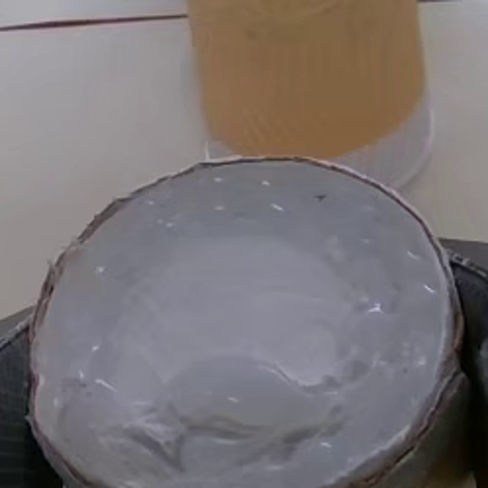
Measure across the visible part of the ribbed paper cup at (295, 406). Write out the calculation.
Real span: about 4.1 cm
Opposite edges: (44, 447), (462, 380)
Span in the image = sqrt((462 - 44)^2 + (447 - 380)^2) = 423 px
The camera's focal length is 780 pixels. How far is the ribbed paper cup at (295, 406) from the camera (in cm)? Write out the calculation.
Distance = focal length * real span / span in the image = 780 * 4.1 / 423 = 7.6 cm
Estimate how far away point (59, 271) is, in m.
0.093
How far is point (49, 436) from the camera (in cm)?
7.8
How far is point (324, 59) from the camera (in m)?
0.186
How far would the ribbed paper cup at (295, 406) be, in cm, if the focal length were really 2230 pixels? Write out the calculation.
Distance = focal length * real span / span in the image = 2230 * 4.1 / 423 = 21.6 cm
